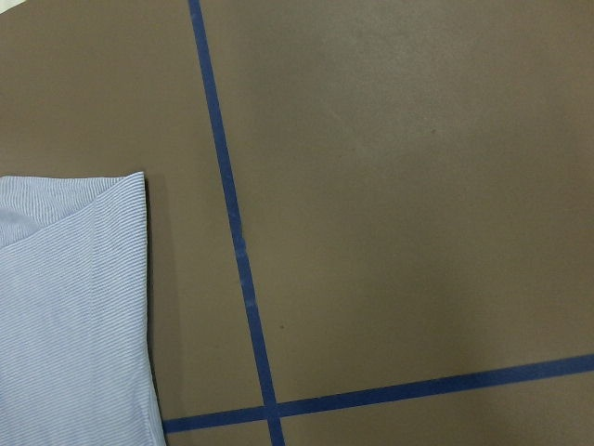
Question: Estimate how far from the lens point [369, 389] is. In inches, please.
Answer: 11.6

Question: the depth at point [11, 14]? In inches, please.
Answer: 16.3

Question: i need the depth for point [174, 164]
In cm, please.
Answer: 35.1

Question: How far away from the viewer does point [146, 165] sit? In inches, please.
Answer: 14.1

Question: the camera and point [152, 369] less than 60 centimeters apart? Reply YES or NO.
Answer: YES

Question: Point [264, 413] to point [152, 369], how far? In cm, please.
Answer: 9.7

